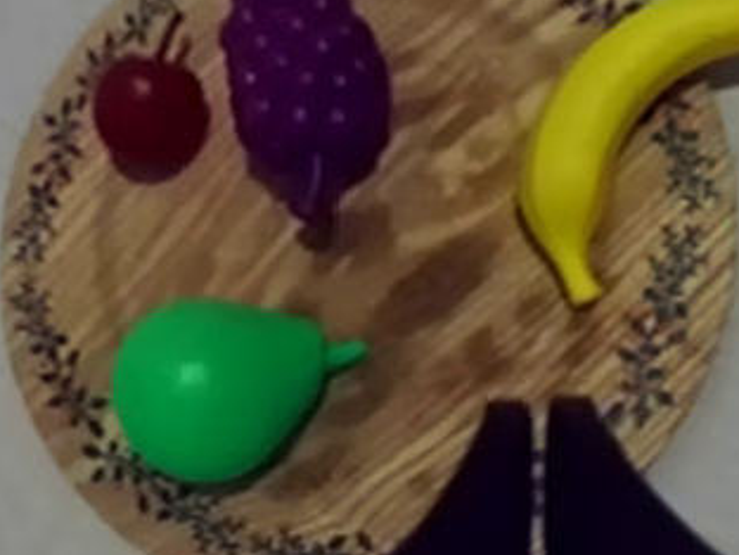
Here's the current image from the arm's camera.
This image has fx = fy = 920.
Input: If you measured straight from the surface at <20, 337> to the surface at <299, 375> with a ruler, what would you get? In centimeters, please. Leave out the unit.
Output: 14.9
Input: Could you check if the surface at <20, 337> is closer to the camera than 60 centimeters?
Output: yep
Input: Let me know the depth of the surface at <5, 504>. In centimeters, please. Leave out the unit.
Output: 39.6
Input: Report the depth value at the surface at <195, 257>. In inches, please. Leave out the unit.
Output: 16.1
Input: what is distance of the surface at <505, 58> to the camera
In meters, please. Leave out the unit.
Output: 0.407
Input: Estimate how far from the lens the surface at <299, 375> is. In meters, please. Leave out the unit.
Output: 0.351
